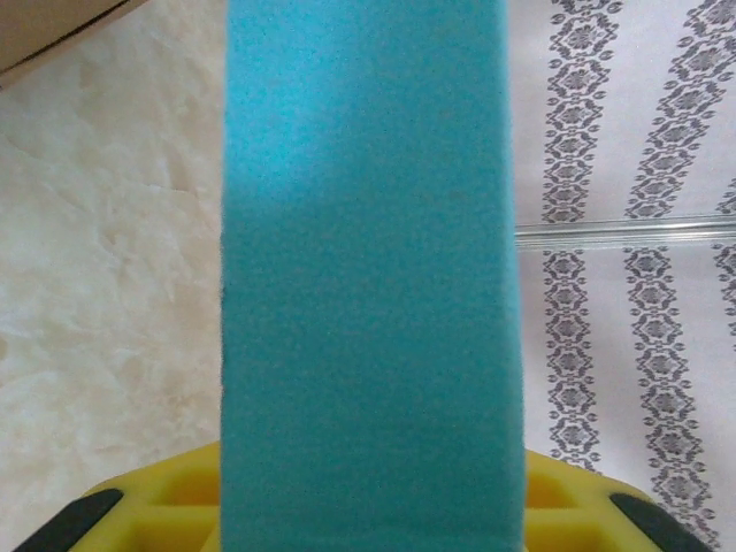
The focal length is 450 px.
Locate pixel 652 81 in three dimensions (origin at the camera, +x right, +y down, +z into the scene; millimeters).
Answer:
(359, -244, 549)

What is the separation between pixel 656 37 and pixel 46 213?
614 mm

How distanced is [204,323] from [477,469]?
0.37 metres

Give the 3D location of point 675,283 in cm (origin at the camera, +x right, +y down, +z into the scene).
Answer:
(52.9, 0.6, 75.1)

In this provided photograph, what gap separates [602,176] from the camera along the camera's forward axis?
71.1 centimetres

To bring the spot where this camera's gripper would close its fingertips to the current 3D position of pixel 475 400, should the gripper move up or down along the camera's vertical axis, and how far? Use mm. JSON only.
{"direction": "up", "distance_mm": 19}

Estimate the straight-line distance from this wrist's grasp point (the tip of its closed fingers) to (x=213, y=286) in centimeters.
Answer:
34.4

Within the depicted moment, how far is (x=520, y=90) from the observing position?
59.0cm

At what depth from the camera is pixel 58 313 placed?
0.886ft

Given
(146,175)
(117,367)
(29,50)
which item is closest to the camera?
(29,50)

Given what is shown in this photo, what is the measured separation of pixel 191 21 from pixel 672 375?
792 millimetres

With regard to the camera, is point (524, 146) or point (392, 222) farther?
point (524, 146)

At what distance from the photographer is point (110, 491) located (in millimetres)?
64

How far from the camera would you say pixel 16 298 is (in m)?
0.25

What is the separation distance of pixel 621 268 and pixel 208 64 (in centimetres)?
73.3

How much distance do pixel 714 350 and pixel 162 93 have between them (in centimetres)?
81.8

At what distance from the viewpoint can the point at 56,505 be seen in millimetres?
267

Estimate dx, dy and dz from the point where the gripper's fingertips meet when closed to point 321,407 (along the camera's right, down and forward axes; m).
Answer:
(-0.006, -0.018, -0.037)

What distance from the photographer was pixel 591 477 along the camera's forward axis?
0.07 m

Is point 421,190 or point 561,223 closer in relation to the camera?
point 421,190

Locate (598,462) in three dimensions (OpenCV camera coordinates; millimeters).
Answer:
(359, 276, 676)

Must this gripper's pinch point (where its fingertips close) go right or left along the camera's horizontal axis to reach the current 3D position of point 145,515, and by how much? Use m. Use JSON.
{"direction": "left", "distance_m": 0.029}

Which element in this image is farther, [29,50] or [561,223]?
[561,223]

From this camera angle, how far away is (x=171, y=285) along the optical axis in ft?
1.18

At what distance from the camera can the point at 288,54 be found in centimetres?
5.9

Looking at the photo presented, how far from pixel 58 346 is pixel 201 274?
13.9cm

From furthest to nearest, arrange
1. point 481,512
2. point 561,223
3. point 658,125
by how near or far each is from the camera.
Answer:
point 561,223
point 658,125
point 481,512
